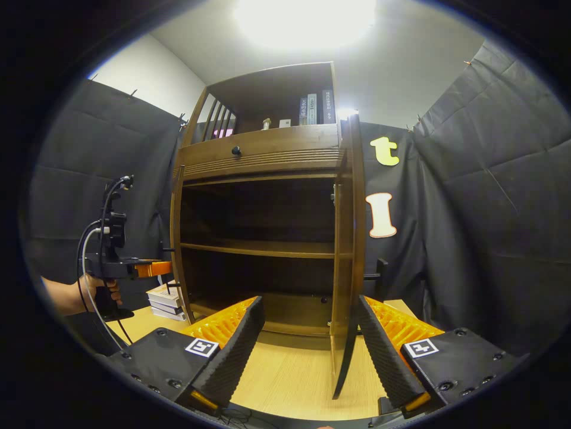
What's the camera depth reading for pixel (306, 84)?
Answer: 0.639 m
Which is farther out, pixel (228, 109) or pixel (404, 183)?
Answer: pixel (404, 183)
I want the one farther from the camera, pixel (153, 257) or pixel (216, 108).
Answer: pixel (153, 257)
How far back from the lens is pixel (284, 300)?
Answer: 0.774 m
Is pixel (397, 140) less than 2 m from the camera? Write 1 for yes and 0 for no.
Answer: 1
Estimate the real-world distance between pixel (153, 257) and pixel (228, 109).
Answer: 1.268 m
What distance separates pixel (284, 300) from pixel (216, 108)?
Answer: 1.140 m
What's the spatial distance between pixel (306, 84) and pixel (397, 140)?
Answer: 0.907 m
